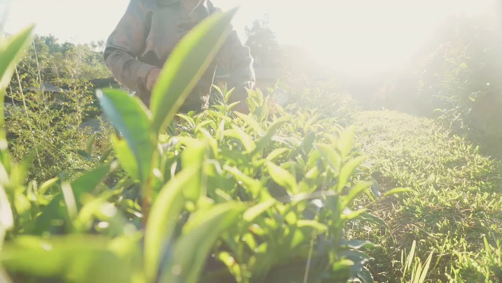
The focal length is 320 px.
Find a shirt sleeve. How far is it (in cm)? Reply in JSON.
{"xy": [237, 66], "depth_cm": 162.5}
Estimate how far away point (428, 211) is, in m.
1.22
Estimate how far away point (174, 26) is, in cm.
148.2
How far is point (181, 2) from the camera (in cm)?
149.2
